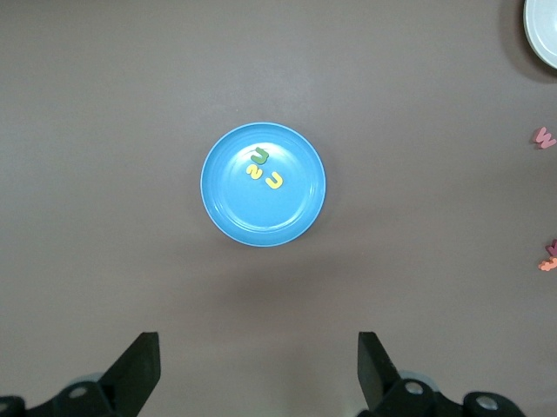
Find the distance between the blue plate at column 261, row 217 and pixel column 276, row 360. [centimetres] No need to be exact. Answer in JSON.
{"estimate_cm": 27}

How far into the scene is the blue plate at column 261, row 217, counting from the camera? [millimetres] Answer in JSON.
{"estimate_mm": 559}

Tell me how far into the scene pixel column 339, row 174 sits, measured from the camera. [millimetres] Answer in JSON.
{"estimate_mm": 557}

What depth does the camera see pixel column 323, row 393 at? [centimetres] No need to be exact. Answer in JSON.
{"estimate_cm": 62}

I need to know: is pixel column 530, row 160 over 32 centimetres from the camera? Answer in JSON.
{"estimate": true}

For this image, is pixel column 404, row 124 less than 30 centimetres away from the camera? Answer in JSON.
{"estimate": false}

